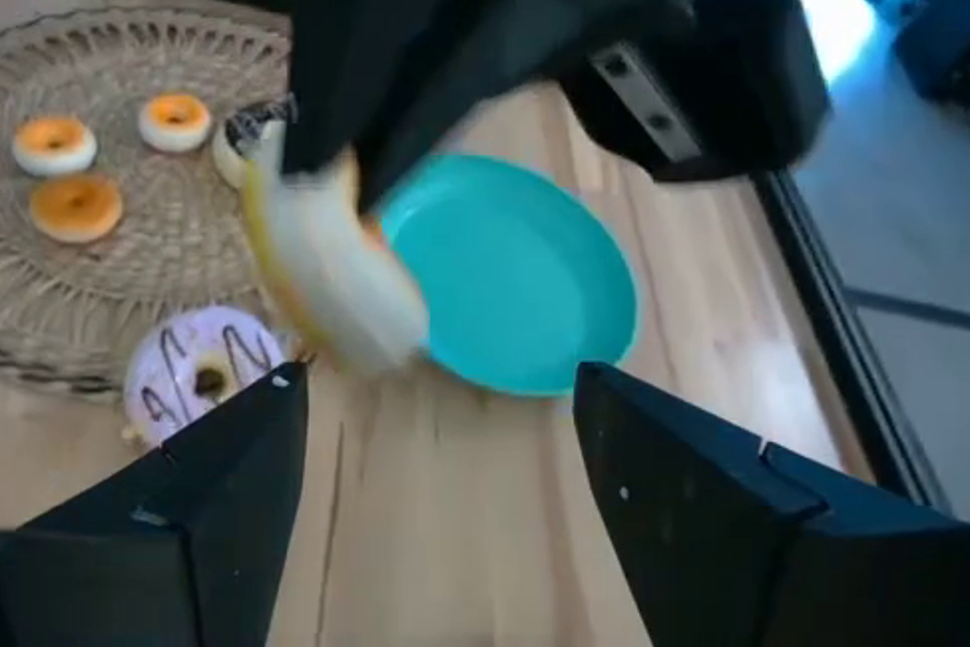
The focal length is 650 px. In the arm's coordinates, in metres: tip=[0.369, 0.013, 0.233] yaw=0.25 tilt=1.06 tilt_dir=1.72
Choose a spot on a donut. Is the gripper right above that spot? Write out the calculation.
Donut: at (329, 259)
Spot straight below the gripper: below the picture
Offset right in the picture ~ -0.024 m
Offset up in the picture ~ 0.010 m
Picture right, in the arm's axes = (cos(yaw), sin(yaw)) = (cos(0.25), sin(0.25)) = (0.969, 0.247)
Picture up, in the arm's axes = (-sin(yaw), cos(yaw)) = (-0.247, 0.969)
Move = offset right * picture right + offset up * picture up = -0.024 * (0.969, 0.247) + 0.010 * (-0.247, 0.969) = (-0.026, 0.004) m
New position = tip + move = (0.369, 0.013) + (-0.026, 0.004) = (0.343, 0.017) m
Length of the move = sqrt((-0.026)**2 + 0.004**2) = 0.026 m
Lined up (within 0.02 m)? 0.026 >= 0.02, so no
